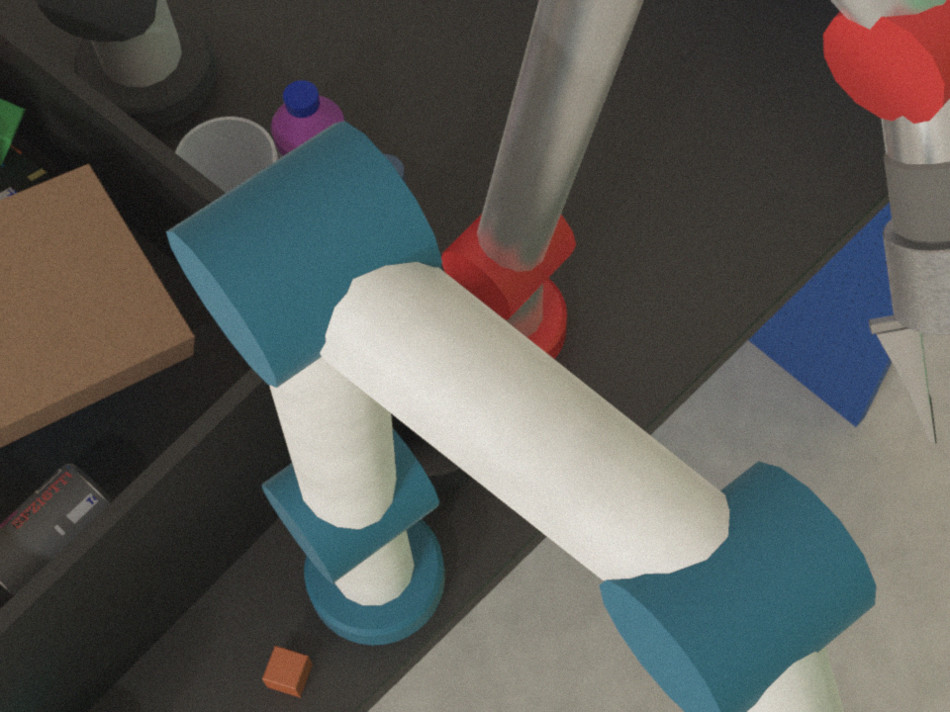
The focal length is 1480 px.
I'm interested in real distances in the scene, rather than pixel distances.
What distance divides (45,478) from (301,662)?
28.9 cm

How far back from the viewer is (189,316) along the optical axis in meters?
1.338

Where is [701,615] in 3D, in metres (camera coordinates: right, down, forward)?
(0.097, 0.112, 0.639)

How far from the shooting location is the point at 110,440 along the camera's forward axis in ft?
4.222

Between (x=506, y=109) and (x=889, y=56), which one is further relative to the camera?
(x=506, y=109)

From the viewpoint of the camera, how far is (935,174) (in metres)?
0.803

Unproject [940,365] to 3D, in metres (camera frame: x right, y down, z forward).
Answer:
(0.702, 0.014, 2.236)

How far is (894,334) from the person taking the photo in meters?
0.873

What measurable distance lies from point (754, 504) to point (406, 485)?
0.395 m

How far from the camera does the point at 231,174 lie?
4.499 ft

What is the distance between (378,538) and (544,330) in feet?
1.053

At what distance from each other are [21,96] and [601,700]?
1.156 meters

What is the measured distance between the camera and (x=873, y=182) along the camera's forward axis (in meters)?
1.376

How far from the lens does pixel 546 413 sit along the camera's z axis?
65.3 cm

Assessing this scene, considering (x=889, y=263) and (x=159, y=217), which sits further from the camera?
(x=159, y=217)

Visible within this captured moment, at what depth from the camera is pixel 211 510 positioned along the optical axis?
3.721 feet

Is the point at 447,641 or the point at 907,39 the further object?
the point at 447,641
